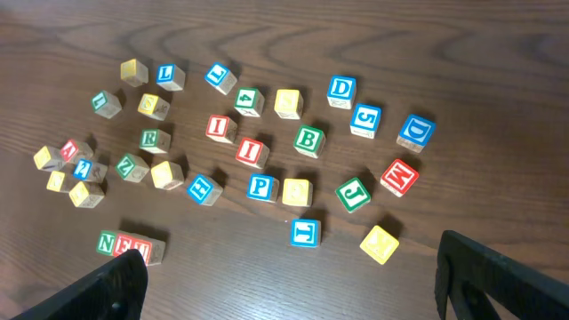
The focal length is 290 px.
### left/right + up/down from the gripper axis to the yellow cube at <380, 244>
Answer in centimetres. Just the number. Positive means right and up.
(10.3, -13.9)

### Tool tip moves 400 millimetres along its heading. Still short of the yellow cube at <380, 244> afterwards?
No.

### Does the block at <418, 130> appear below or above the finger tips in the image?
Above.

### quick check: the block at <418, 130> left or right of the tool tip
right

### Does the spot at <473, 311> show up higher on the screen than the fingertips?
No.

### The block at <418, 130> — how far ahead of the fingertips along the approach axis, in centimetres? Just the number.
23.5

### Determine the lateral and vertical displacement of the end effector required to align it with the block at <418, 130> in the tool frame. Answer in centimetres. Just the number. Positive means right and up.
(15.1, -3.3)

